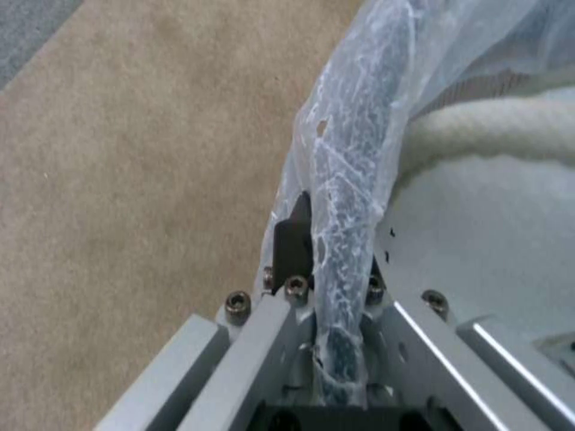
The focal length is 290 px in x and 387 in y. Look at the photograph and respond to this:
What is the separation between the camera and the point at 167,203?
0.458m

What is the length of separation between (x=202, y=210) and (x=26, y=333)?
25.6 cm

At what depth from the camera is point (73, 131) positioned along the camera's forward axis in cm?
48.3

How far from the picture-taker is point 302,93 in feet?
1.835

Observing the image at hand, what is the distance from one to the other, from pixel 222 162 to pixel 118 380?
279 millimetres

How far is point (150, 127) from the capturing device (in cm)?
50.0

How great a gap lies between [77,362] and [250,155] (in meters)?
0.330

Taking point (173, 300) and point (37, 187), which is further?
point (37, 187)

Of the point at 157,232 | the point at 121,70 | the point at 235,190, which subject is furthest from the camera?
the point at 121,70

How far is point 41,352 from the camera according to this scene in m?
0.371

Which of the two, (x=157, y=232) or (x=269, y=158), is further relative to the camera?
(x=269, y=158)

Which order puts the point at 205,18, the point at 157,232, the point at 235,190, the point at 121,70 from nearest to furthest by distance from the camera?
the point at 157,232 → the point at 235,190 → the point at 121,70 → the point at 205,18

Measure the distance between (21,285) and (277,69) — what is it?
0.481 metres

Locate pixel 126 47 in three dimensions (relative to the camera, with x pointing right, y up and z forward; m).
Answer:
(-0.307, 0.242, 0.549)

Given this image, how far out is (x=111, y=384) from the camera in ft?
1.207

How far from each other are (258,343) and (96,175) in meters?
0.490

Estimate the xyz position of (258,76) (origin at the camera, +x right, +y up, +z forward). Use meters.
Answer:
(-0.055, 0.203, 0.558)

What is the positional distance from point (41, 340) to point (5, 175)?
21.7cm

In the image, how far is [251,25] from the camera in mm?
596

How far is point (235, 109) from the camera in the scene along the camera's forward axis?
531 millimetres

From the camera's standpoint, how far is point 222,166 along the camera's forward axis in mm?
490

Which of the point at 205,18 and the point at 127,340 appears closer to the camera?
the point at 127,340

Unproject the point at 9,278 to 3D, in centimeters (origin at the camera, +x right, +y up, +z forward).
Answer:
(-38.4, -6.4, 39.7)
